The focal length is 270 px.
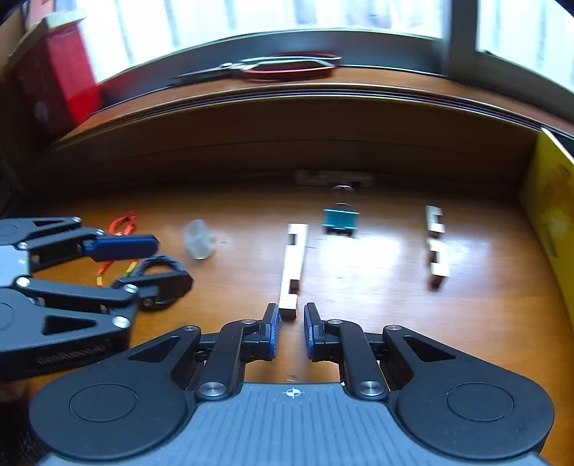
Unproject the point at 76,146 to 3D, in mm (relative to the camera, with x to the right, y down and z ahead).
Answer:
(-314, -145, 273)

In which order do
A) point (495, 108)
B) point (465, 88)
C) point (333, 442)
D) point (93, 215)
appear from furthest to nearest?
point (93, 215) > point (465, 88) > point (495, 108) > point (333, 442)

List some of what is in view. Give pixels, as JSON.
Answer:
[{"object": "black ring", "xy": [158, 260]}]

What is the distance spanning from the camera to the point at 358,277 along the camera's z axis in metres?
0.187

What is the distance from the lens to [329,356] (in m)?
0.093

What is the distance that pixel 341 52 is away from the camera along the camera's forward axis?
0.279m

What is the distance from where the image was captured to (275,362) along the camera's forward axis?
0.503ft

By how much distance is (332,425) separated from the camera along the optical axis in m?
0.043

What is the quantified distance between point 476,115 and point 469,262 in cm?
13.5

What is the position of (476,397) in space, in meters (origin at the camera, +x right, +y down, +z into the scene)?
(0.042, 0.035, 0.043)

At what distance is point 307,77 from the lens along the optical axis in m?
0.224

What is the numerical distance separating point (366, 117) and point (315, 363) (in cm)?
20.2

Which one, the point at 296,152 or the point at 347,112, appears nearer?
the point at 347,112

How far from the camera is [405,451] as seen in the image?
3.4cm

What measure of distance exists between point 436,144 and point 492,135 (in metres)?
0.063

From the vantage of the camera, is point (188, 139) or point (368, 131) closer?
point (368, 131)

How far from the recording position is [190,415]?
0.148 ft

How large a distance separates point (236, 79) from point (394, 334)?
0.986ft
